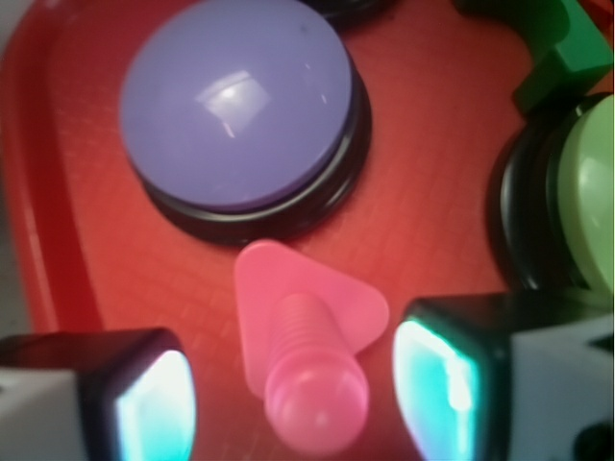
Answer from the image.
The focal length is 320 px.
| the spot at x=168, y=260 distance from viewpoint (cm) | 11.8 |
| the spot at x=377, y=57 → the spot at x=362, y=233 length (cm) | 7.0 |
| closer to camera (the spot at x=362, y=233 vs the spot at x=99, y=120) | spot at x=362, y=233 |
